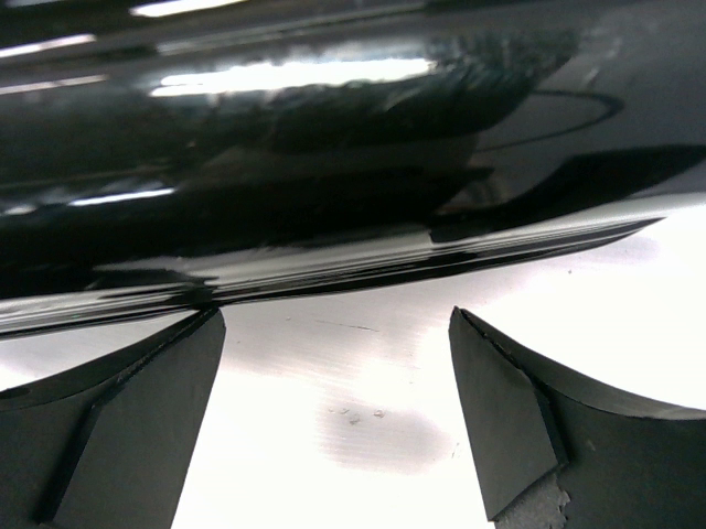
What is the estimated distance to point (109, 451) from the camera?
82mm

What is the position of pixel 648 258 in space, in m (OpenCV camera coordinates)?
(0.168, -0.007, 0.243)

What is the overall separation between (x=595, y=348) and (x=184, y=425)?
8.90 inches

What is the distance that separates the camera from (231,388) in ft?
0.870

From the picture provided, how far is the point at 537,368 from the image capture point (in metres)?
0.093

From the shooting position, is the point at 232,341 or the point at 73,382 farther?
the point at 232,341

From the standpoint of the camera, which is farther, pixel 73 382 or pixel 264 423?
pixel 264 423

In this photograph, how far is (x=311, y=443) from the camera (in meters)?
0.262

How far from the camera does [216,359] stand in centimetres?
14.3

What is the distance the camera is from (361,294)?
0.257 meters

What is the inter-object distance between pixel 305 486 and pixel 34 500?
0.220 m

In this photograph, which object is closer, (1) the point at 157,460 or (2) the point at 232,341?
(1) the point at 157,460

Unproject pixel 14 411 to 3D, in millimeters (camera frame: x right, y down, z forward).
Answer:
(-48, 20, 61)

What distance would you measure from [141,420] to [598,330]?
9.51 inches

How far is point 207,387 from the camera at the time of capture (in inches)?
5.32

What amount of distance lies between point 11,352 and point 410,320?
25.8cm

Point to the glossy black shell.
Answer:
(331,121)

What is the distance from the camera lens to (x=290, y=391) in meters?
0.262
